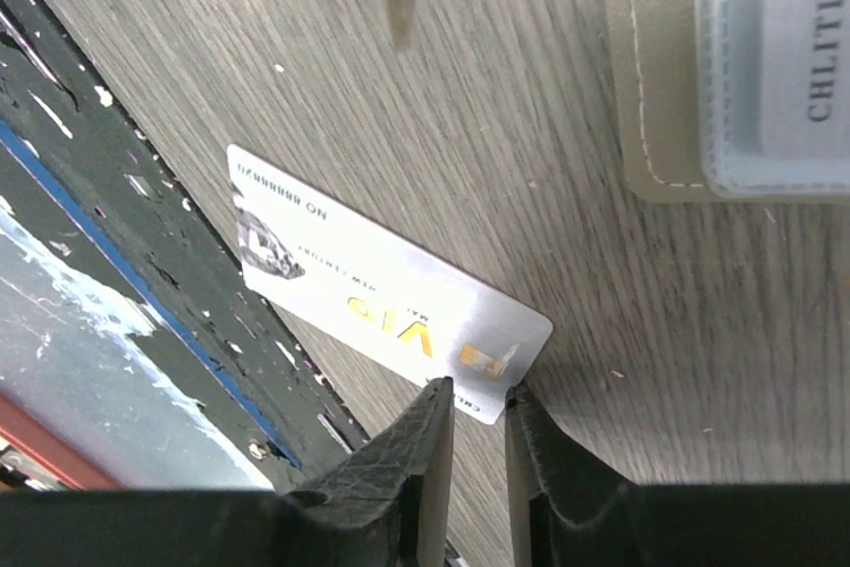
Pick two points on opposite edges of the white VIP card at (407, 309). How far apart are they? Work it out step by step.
True size ≈ 8.5 cm
Edge pixels: (236, 215), (523, 374)
Size in the image = √((523 − 236)² + (374 − 215)²) = 328 px
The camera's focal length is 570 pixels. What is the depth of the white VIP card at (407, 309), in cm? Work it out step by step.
Depth = focal length × true size / size in the image = 570 × 8.5 / 328 = 14.8 cm
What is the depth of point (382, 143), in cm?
11.0
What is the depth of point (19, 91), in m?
0.153
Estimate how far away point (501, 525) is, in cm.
21.6
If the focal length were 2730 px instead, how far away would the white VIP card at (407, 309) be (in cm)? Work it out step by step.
Depth = focal length × true size / size in the image = 2730 × 8.5 / 328 = 70.7 cm
